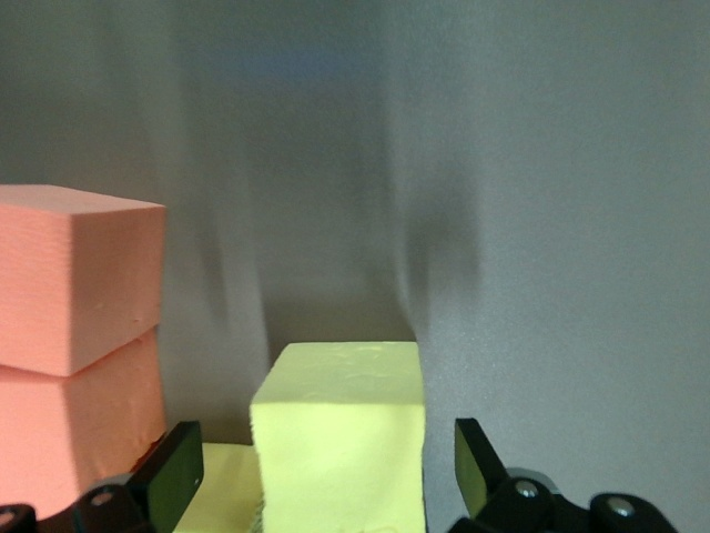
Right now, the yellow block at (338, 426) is 0.025 m from the gripper tips.
